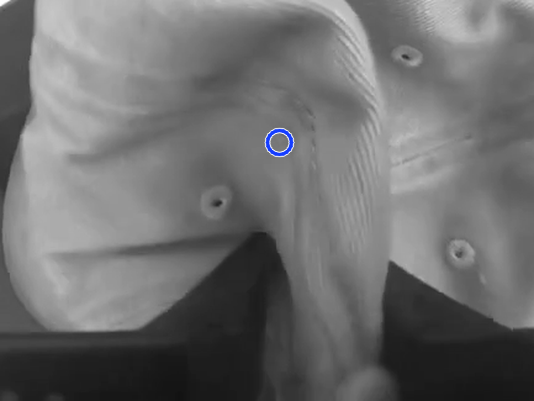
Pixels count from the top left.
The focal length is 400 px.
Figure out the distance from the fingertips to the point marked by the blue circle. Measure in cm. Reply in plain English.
Straight-line range from the fingertips to the point marked by the blue circle: 3.5 centimetres.
